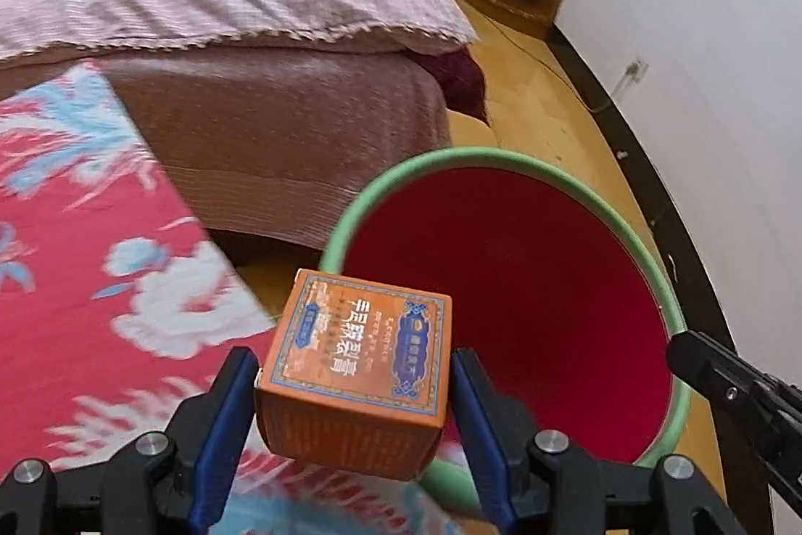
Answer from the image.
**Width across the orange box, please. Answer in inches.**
1.8 inches

